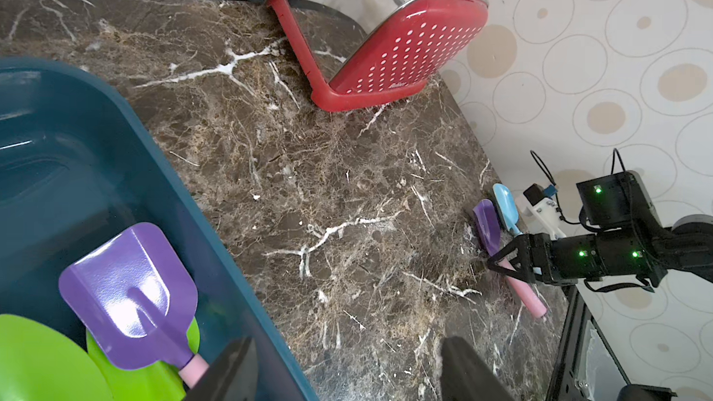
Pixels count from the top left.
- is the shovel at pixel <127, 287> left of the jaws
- Yes
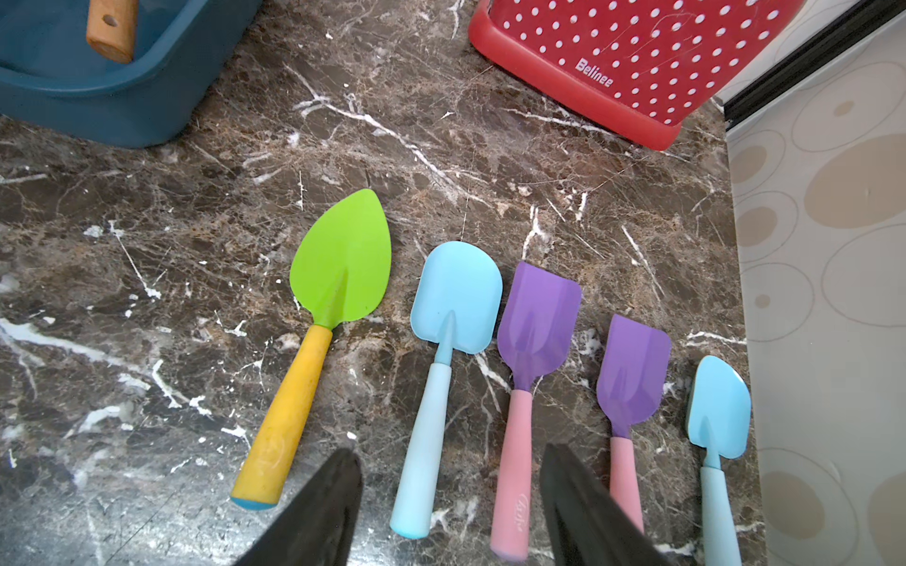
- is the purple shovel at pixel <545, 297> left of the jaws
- No
